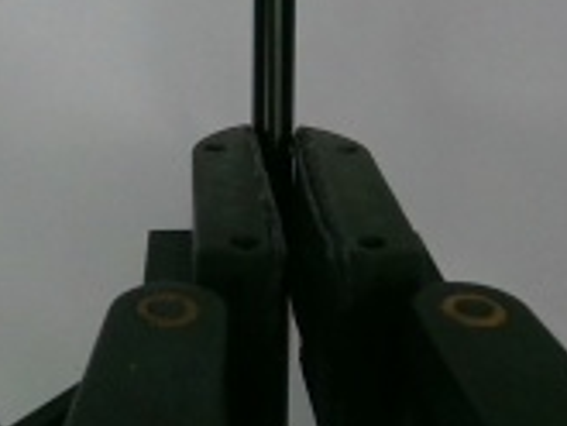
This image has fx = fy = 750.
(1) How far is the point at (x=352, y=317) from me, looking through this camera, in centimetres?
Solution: 7.9
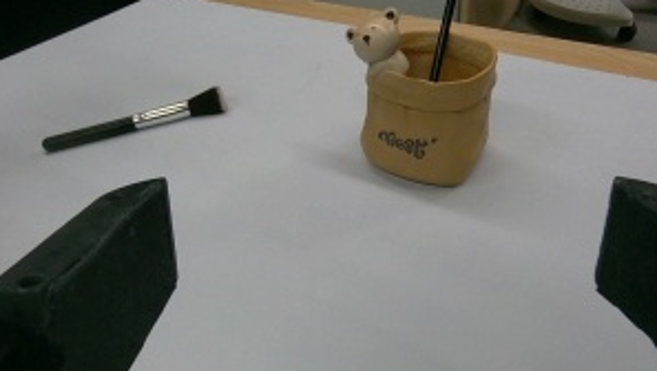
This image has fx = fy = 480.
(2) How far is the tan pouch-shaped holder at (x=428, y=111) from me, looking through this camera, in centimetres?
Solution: 27.0
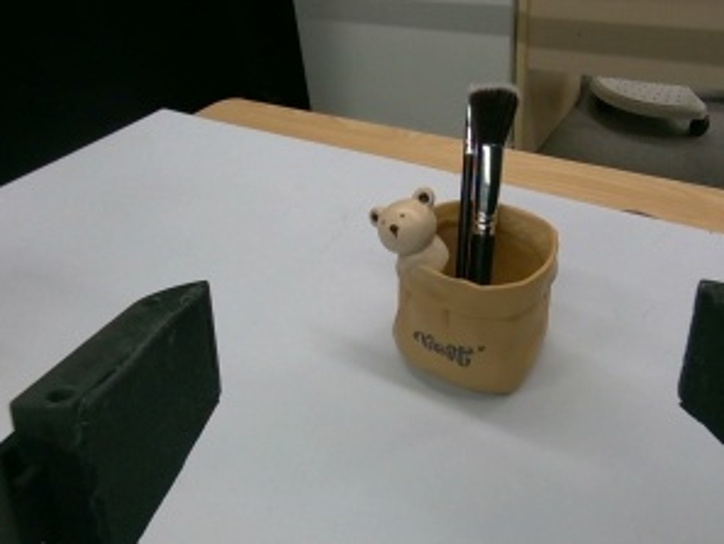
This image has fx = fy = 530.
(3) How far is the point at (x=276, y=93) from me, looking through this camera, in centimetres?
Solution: 165.1
